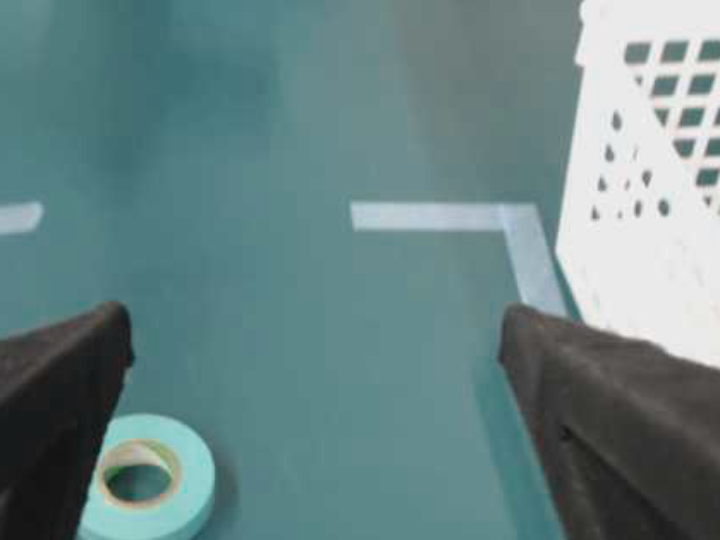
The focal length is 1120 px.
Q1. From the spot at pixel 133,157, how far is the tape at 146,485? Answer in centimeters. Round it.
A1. 19 centimeters.

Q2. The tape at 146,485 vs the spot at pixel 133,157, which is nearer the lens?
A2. The tape at 146,485.

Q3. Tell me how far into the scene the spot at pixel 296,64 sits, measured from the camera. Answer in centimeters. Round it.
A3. 60 centimeters.

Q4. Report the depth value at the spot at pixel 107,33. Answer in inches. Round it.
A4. 24 inches.

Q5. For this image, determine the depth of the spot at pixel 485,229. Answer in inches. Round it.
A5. 20 inches.

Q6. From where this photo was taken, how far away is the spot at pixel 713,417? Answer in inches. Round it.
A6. 4 inches.

